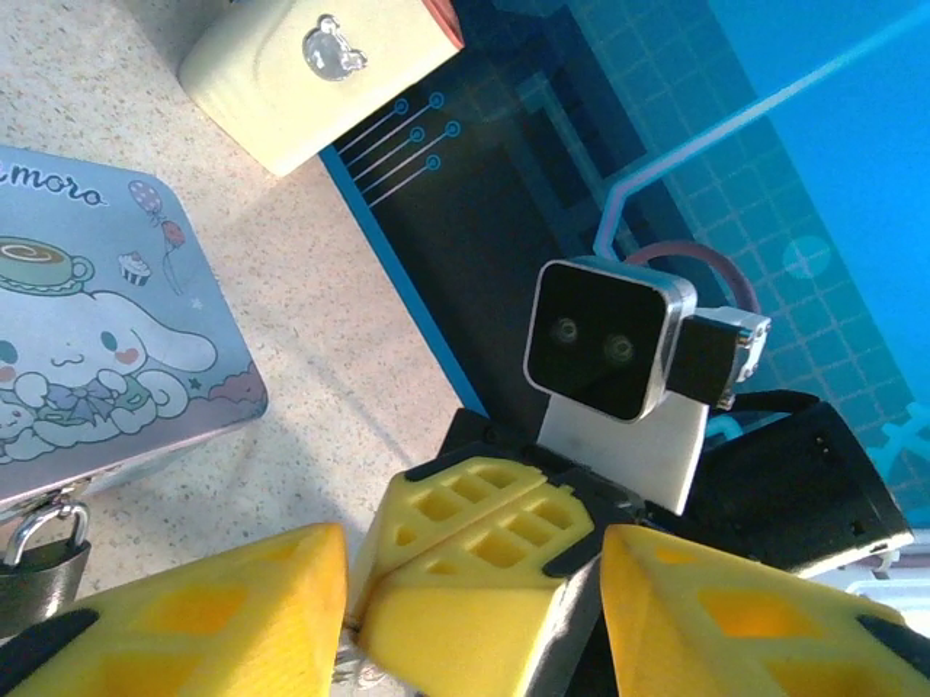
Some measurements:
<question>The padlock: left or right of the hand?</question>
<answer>left</answer>
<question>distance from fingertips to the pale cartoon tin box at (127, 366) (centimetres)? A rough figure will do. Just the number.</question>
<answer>18</answer>
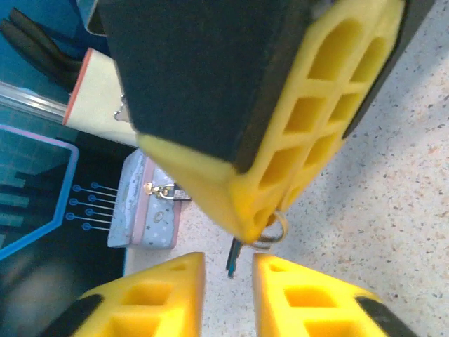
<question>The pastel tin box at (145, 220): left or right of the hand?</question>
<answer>left</answer>
